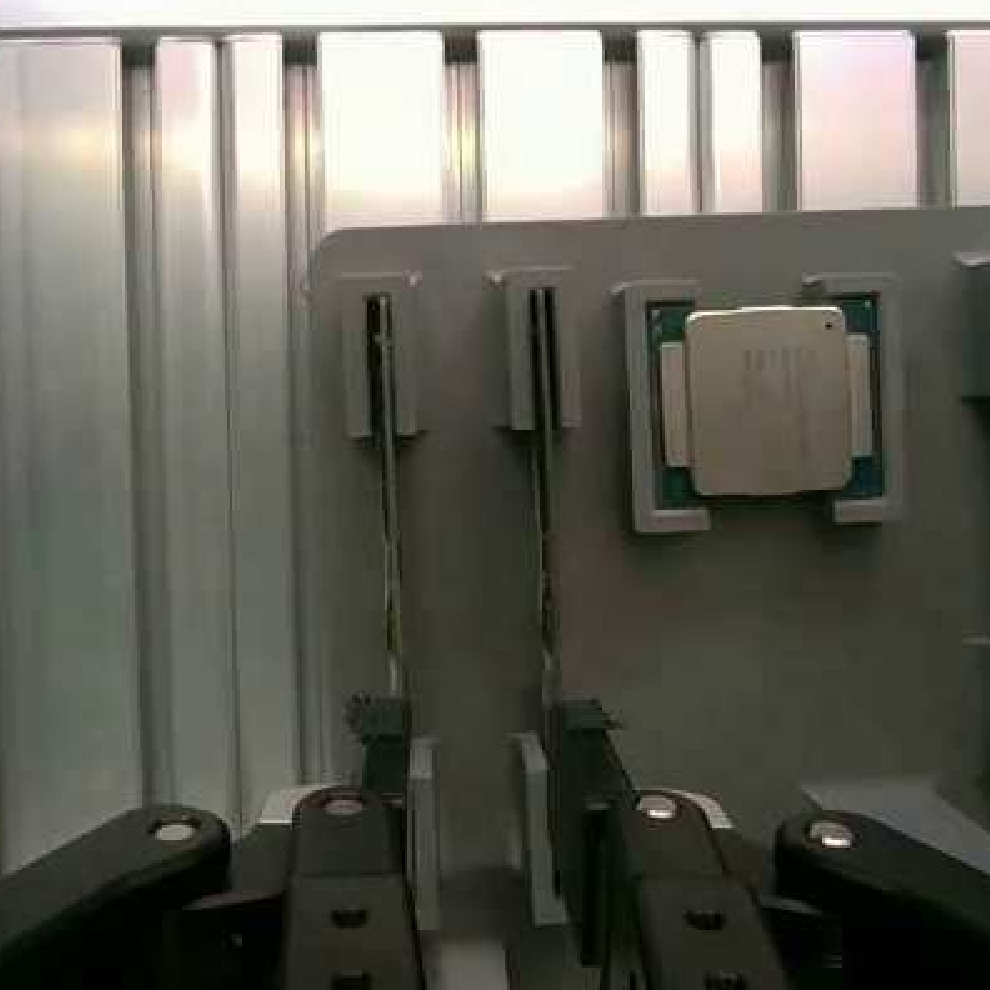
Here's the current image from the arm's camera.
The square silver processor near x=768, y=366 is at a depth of 9in.
